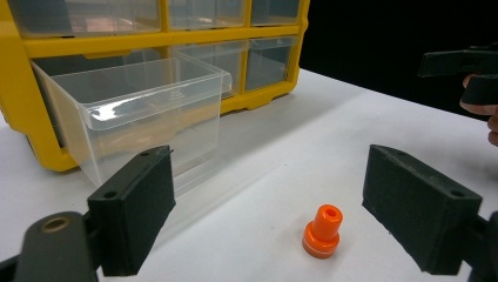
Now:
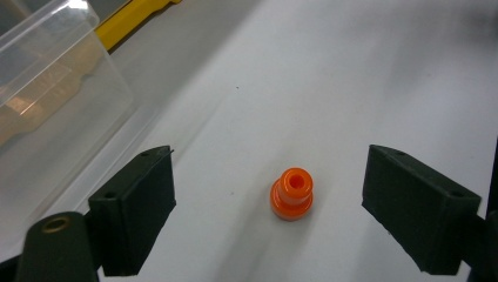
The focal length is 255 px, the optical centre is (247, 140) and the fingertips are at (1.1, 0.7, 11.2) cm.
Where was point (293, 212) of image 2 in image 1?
[323, 247]
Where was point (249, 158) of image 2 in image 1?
[288, 208]
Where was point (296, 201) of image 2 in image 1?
[327, 234]
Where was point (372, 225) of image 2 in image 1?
out of view
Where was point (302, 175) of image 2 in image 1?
[334, 209]
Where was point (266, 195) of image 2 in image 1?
[299, 236]
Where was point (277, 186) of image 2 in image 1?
[312, 223]
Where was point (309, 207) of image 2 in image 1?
[336, 246]
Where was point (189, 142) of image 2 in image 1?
[244, 188]
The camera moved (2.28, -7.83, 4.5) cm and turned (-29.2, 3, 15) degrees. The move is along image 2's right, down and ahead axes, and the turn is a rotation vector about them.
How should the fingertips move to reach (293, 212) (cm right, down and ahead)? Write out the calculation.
Same point in image 1: (323, 247)
Lens distortion: small
Without the rotation = (323, 247) rotated by (29.2, -3, -15) degrees = (312, 92)
Shift in y = 92 - 212 = -120 px
Pixels from centre = 92 - 140 = -48 px
Depth = (focal length * move down - pixels from centre * move ahead) / shift = (255 * (-7.83) - (-48) * 4.5) / (-120) = (-1996.65 - (-216)) / (-120) = -1780.65 / (-120) = 14.8 cm
Right of the camera = (x - centre x) * depth / focal length = (293 - 247) * 14.8 / 255 = 2.7 cm
Down from the camera = (y - centre y) * depth / focal length = (212 - 140) * 14.8 / 255 = 4.2 cm
From the fingertips = (right, down, depth) - fingertips = (2.7, 4.2, 14.8) - (1.1, 0.7, 11.2) = (1.6, 3.5, 3.6) cm
Between the fingers? no
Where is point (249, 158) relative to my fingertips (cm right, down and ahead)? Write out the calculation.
Same point in image 1: (288, 208)
Lens distortion: small
Without the rotation = (288, 208) rotated by (29.2, -3, -15) degrees = (273, 65)
Shift in y = 65 - 158 = -93 px
Pixels from centre = 65 - 140 = -75 px
Depth = (focal length * move down - pixels from centre * move ahead) / shift = (255 * (-7.83) - (-75) * 4.5) / (-93) = (-1996.65 - (-337.5)) / (-93) = -1659.15 / (-93) = 17.8 cm
Right of the camera = (x - centre x) * depth / focal length = (249 - 247) * 17.8 / 255 = 0.1 cm
Down from the camera = (y - centre y) * depth / focal length = (158 - 140) * 17.8 / 255 = 1.3 cm
From the fingertips = (right, down, depth) - fingertips = (0.1, 1.3, 17.8) - (1.1, 0.7, 11.2) = (-1.0, 0.6, 6.6) cm
Between the fingers? no
